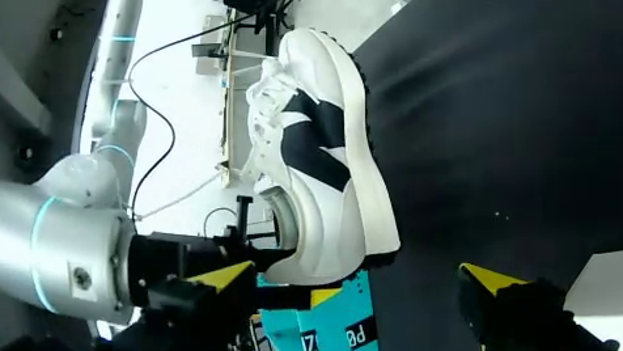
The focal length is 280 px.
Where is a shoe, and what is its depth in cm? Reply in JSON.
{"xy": [310, 165], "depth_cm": 23.6}
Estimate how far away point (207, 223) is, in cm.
282.0
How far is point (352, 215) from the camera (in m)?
0.240
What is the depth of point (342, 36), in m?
2.062
